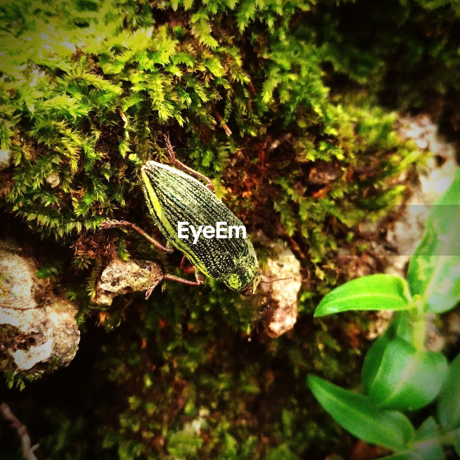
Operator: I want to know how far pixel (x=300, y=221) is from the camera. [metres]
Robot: 0.056 metres.
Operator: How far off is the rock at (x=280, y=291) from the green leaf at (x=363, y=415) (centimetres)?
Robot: 2.0 centimetres.
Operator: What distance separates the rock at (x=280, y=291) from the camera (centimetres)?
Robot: 5.4 centimetres.
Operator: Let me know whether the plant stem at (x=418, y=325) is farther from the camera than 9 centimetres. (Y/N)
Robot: N.
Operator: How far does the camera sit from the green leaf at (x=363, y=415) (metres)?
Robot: 0.046 metres.
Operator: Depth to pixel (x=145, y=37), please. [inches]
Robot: 1.7 inches.
